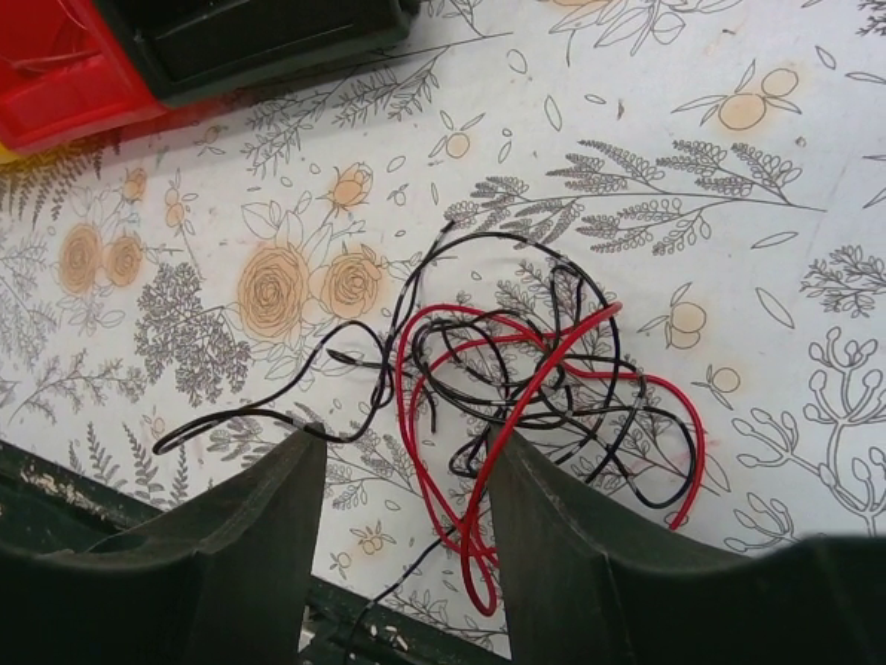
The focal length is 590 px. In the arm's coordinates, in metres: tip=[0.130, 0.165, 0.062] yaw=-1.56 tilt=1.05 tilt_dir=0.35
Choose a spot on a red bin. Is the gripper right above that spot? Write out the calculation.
Red bin: pixel (34, 103)
Where the gripper would land: (488, 433)
Gap right in the picture ~ -0.211 m
Gap up in the picture ~ 0.154 m
Picture right, in the arm's axes = (cos(yaw), sin(yaw)) = (cos(-1.56), sin(-1.56)) = (0.011, -1.000)
Picture up, in the arm's axes = (-sin(yaw), cos(yaw)) = (1.000, 0.011)
Move = gap right * picture right + gap up * picture up = -0.211 * (0.011, -1.000) + 0.154 * (1.000, 0.011) = (0.152, 0.213) m
New position = tip + move = (0.130, 0.165) + (0.152, 0.213) = (0.282, 0.378) m
Length of the move = sqrt(0.152**2 + 0.213**2) = 0.262 m
Lined up (within 0.02 m)? 0.262 >= 0.02, so no
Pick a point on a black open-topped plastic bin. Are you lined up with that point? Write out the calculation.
Black open-topped plastic bin: pixel (193, 51)
Where the gripper would land: (488, 433)
Gap right in the picture ~ -0.101 m
Gap up in the picture ~ 0.146 m
Picture right, in the arm's axes = (cos(yaw), sin(yaw)) = (cos(-1.56), sin(-1.56)) = (0.011, -1.000)
Picture up, in the arm's axes = (-sin(yaw), cos(yaw)) = (1.000, 0.011)
Move = gap right * picture right + gap up * picture up = -0.101 * (0.011, -1.000) + 0.146 * (1.000, 0.011) = (0.145, 0.103) m
New position = tip + move = (0.130, 0.165) + (0.145, 0.103) = (0.275, 0.268) m
Length of the move = sqrt(0.145**2 + 0.103**2) = 0.178 m
Lined up (within 0.02 m)? 0.178 >= 0.02, so no
